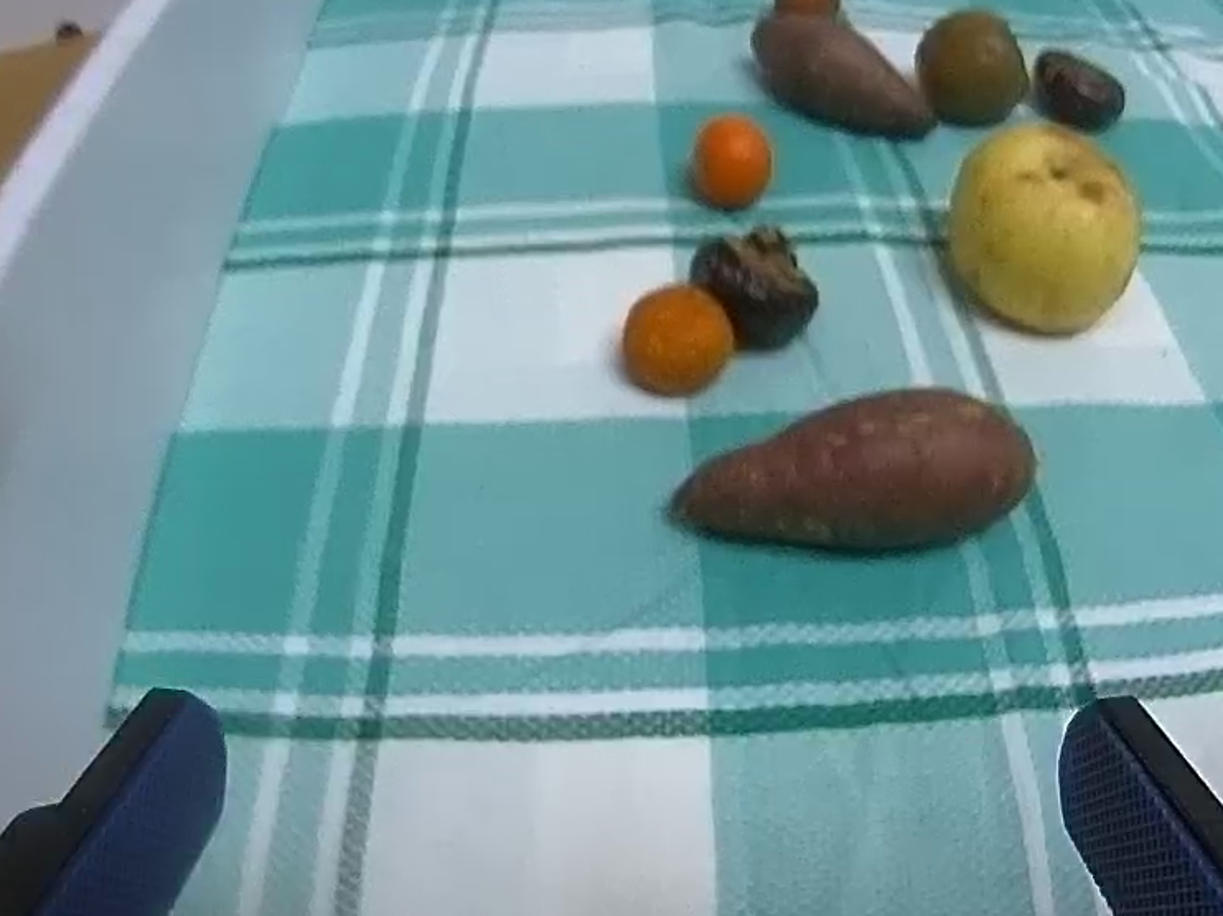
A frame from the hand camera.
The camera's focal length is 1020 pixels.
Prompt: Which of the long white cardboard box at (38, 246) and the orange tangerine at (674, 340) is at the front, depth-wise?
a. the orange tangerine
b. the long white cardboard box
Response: b

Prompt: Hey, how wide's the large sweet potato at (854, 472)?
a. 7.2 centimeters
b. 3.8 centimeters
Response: b

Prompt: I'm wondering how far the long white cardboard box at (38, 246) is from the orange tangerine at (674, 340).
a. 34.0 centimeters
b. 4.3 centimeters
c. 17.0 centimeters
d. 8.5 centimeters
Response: c

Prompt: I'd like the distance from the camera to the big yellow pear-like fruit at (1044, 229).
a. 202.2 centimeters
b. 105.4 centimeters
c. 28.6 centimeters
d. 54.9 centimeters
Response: c

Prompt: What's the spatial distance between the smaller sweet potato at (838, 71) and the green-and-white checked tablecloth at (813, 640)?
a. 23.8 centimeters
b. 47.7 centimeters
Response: a

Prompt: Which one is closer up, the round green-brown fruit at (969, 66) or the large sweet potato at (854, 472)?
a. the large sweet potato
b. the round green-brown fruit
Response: a

